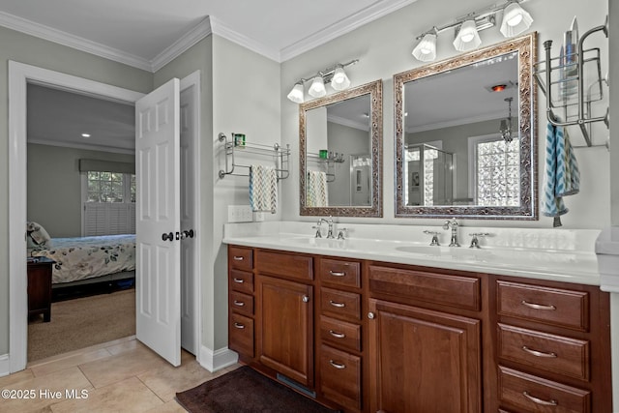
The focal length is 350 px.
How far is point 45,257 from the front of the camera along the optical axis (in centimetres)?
380

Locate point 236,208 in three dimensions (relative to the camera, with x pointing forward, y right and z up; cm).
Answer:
(254, -53, -1)

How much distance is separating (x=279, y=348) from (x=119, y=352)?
1451 mm

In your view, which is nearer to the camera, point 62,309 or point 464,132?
point 464,132

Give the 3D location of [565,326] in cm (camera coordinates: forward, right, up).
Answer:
(113, 83, -39)

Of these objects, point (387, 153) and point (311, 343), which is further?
point (387, 153)

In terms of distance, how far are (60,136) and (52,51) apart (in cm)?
398

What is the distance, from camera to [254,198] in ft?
8.26

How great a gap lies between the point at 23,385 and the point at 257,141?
2.20 m

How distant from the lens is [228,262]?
246 centimetres

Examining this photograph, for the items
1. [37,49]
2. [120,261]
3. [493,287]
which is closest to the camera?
[493,287]

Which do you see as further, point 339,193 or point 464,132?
point 339,193

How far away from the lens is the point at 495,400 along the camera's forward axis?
4.19ft

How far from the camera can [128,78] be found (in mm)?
2910

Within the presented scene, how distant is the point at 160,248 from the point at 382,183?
1.65 m

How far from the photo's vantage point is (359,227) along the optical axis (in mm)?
2344

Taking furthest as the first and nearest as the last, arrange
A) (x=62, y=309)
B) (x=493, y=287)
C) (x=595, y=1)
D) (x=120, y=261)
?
(x=120, y=261) > (x=62, y=309) > (x=595, y=1) > (x=493, y=287)

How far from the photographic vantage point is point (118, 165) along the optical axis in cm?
685

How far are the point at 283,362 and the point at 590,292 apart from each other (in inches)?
60.6

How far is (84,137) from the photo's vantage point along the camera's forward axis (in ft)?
19.3

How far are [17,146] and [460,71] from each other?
2.86 meters

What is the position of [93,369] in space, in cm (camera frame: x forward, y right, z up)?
(240, -149, -113)

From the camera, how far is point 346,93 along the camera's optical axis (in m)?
2.45
